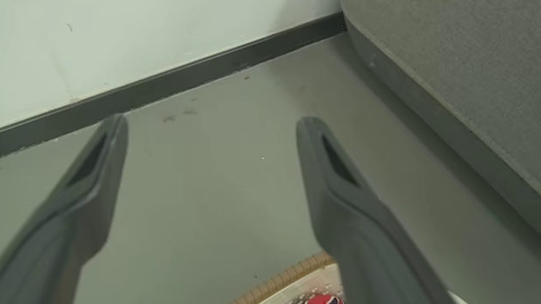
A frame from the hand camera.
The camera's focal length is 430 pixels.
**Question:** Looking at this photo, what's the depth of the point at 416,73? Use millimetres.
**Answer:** 538 millimetres.

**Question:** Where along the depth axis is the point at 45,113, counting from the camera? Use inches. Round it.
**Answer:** 21 inches.

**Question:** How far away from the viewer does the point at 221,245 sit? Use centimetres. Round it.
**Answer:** 51 centimetres.

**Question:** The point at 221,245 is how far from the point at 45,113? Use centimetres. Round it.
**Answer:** 29 centimetres.

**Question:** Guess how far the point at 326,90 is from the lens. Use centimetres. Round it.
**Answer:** 67 centimetres.

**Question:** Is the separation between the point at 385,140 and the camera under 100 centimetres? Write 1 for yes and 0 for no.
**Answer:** 1

